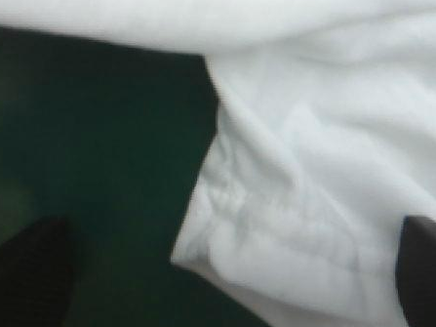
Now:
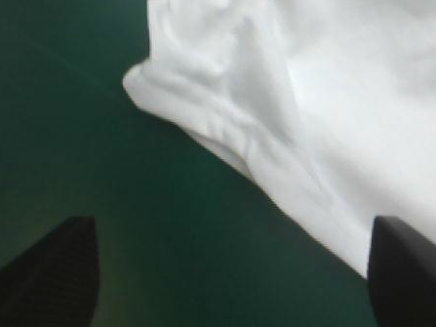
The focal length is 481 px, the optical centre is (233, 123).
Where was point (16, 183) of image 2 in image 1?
out of view
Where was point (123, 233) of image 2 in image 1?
out of view
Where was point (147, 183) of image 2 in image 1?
out of view
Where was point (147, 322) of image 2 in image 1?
out of view
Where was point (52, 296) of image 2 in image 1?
on the gripper
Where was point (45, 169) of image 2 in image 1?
out of view
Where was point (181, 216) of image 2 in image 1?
out of view
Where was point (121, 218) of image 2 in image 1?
out of view
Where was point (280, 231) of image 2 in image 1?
out of view
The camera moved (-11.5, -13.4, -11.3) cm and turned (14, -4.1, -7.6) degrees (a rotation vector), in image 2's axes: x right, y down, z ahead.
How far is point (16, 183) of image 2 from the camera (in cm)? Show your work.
In image 1: out of view, so can't triangulate
Depth ≈ 21.7 cm
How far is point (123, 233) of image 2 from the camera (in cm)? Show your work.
In image 1: out of view, so can't triangulate
Depth ≈ 21.8 cm
